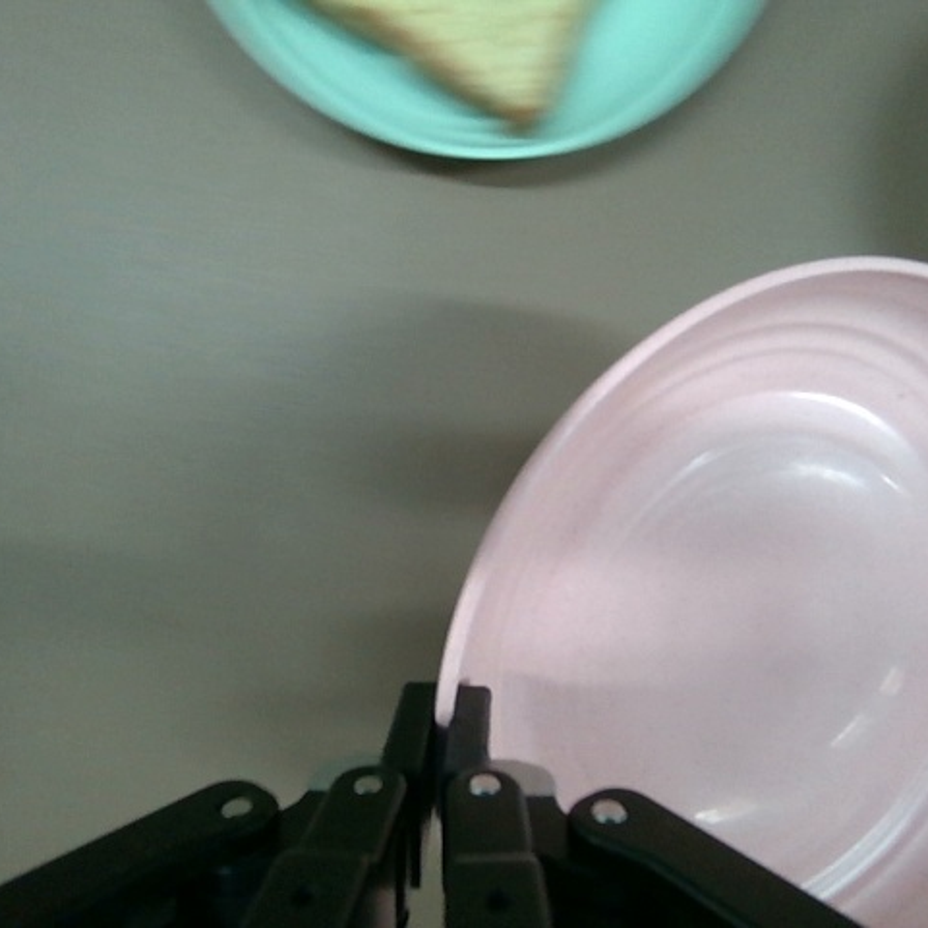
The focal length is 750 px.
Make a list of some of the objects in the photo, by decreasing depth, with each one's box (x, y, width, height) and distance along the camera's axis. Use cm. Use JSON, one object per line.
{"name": "turquoise plate", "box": [209, 0, 555, 160], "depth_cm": 25.2}
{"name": "bread slice", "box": [307, 0, 288, 130], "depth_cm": 23.7}

